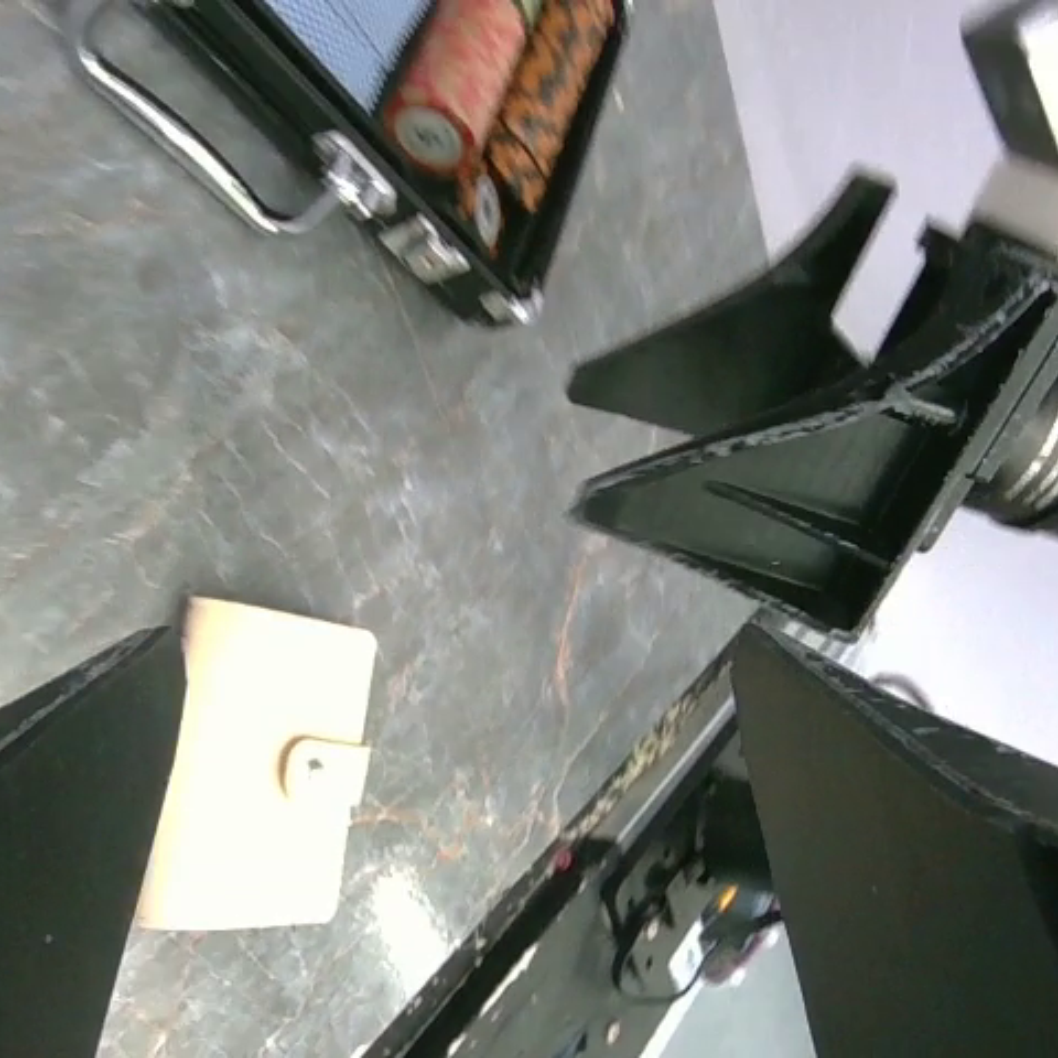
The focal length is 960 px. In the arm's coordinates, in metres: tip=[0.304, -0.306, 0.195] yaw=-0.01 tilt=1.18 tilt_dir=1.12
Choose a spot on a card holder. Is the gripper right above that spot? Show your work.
Card holder: at (327, 67)
Where the gripper would land: (7, 648)
Error right in the image ≈ 0.076 m
Error up in the image ≈ 0.194 m
Image right, in the arm's axes = (cos(yaw), sin(yaw)) = (cos(-0.01), sin(-0.01)) = (1.000, -0.010)
Image up, in the arm's axes = (-sin(yaw), cos(yaw)) = (0.010, 1.000)
Move = error right * image right + error up * image up = 0.076 * (1.000, -0.010) + 0.194 * (0.010, 1.000) = (0.078, 0.193) m
Goal = tip + move = (0.304, -0.306) + (0.078, 0.193) = (0.382, -0.113) m
Distance to move = sqrt(0.078^2 + 0.193^2) = 0.208 m
Lined up (within 0.02 m)? 0.208 >= 0.02, so no
